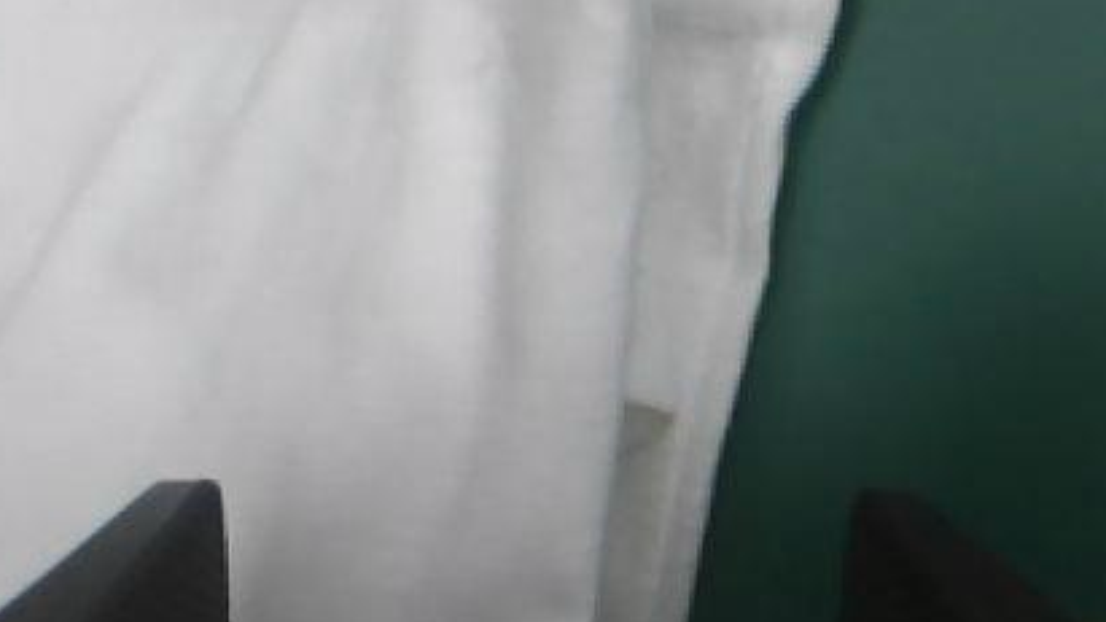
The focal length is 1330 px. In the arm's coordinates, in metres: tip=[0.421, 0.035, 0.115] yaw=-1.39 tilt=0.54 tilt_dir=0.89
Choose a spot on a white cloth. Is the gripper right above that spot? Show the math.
White cloth: at (154, 39)
Going straight down, the gripper lands at: (597, 544)
Gap right in the picture ≈ -0.068 m
Gap up in the picture ≈ 0.059 m
Picture right, in the arm's axes = (cos(yaw), sin(yaw)) = (cos(-1.39), sin(-1.39)) = (0.180, -0.984)
Picture up, in the arm's axes = (-sin(yaw), cos(yaw)) = (0.984, 0.180)
Move = gap right · picture right + gap up · picture up = -0.068 · (0.180, -0.984) + 0.059 · (0.984, 0.180) = (0.046, 0.078) m
Target = tip + move = (0.421, 0.035) + (0.046, 0.078) = (0.467, 0.113) m
Distance to move = √(0.046² + 0.078²) = 0.091 m
Lined up (within 0.02 m)? 0.091 ≥ 0.02, so no
